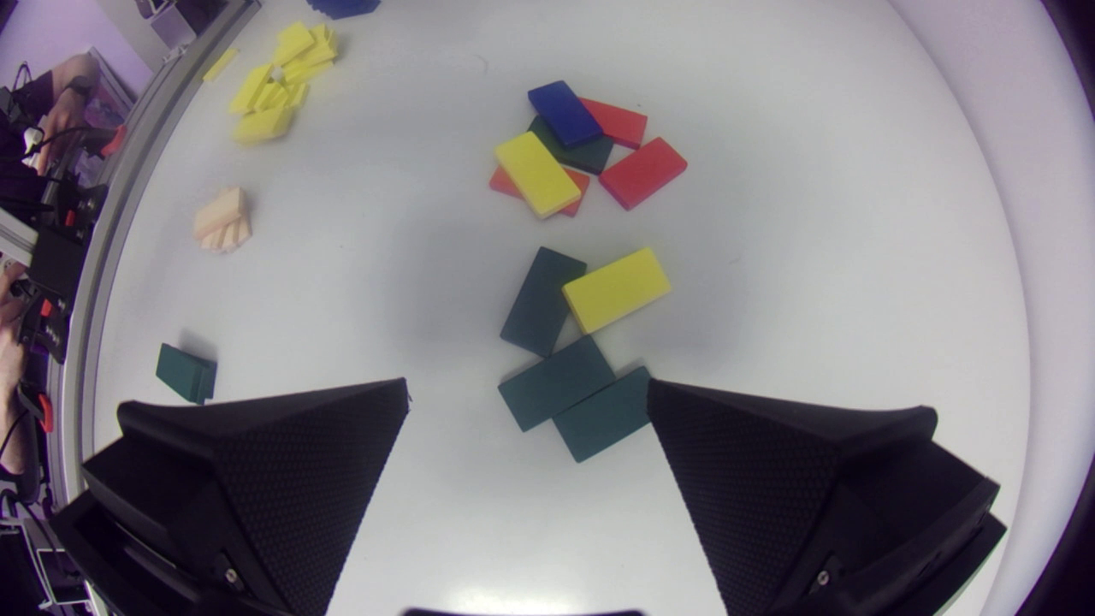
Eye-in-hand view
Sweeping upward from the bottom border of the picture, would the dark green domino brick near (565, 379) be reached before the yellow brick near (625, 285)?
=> yes
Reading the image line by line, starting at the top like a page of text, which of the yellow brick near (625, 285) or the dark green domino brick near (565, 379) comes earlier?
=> the yellow brick
